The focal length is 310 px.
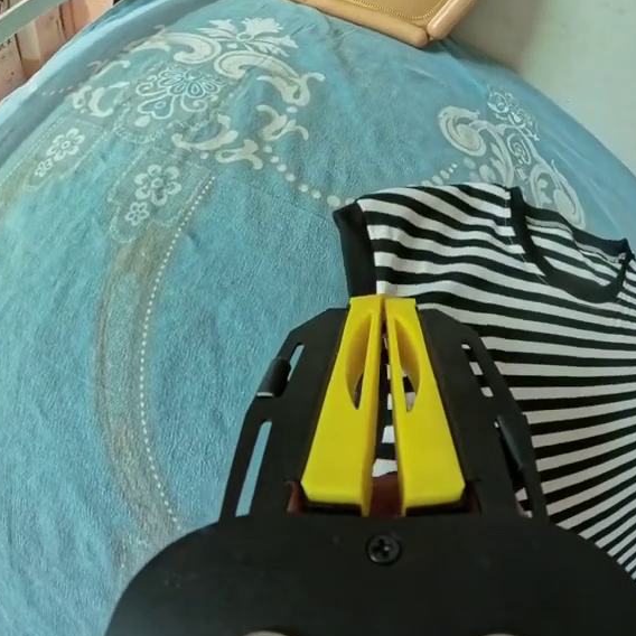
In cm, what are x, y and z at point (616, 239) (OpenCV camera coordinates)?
(39.4, -10.9, 28.5)

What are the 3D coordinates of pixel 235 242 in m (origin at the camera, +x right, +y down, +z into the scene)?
(-0.051, -0.045, 0.187)

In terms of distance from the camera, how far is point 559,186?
0.941ft

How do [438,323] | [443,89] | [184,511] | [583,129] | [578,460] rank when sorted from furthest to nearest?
1. [583,129]
2. [443,89]
3. [578,460]
4. [184,511]
5. [438,323]

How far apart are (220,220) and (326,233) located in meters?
0.068

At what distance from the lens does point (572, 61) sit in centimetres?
30.8

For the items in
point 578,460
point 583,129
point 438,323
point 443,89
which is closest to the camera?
point 438,323

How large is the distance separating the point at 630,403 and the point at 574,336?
0.116m

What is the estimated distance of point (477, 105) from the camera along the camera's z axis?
0.302 metres

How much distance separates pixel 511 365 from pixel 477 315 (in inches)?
1.78

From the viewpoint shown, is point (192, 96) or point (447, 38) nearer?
point (192, 96)

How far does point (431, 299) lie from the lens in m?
0.190

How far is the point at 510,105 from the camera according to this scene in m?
0.325

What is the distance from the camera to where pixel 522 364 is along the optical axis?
0.196 meters

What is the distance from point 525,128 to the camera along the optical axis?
31.3 cm

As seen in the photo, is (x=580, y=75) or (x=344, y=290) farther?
(x=580, y=75)

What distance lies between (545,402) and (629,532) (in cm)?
20.1

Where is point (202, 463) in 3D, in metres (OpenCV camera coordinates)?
(-0.060, 0.070, 0.144)

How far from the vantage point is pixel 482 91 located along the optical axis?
0.319 meters

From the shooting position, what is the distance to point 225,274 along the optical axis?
0.588ft

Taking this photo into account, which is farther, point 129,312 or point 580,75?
point 580,75

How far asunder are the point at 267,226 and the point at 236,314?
0.196ft

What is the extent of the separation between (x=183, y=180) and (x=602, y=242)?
430 millimetres
